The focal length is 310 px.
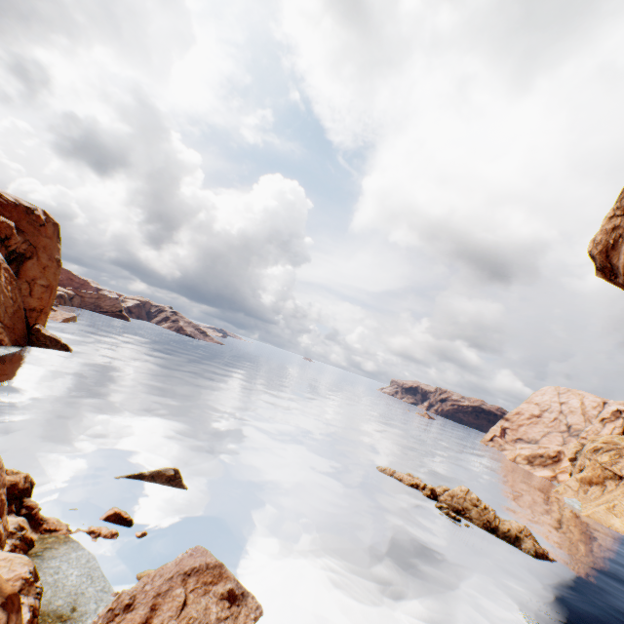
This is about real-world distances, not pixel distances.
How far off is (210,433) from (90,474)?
1382 centimetres

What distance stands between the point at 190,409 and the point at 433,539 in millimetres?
28238

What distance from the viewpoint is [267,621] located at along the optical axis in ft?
42.7

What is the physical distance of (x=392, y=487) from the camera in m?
33.9

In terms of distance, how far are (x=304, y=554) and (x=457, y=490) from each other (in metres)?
23.1

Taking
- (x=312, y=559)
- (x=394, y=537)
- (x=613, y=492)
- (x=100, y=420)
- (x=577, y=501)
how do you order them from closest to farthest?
(x=312, y=559), (x=394, y=537), (x=100, y=420), (x=613, y=492), (x=577, y=501)

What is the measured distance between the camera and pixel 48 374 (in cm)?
3341

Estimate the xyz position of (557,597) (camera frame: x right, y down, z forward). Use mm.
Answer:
(17819, 20724, 22672)

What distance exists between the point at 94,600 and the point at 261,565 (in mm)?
7587

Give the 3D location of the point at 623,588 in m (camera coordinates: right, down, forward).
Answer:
(27.97, 24.82, 28.02)

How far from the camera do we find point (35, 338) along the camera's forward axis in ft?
139

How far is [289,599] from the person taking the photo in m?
14.5

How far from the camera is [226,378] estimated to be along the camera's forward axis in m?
67.2

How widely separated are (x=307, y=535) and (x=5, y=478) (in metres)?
16.2

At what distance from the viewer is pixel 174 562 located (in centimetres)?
1205

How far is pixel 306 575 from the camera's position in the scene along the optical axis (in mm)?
16391

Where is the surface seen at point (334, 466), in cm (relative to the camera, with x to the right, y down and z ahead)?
(255, 1718, 3469)

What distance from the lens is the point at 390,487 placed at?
3400 cm

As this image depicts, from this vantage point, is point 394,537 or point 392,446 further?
point 392,446

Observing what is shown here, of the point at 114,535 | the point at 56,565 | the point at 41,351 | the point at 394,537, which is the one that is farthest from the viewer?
the point at 41,351

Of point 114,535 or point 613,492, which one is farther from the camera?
point 613,492

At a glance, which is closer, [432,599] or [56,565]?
[56,565]

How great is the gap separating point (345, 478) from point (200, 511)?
17586 mm
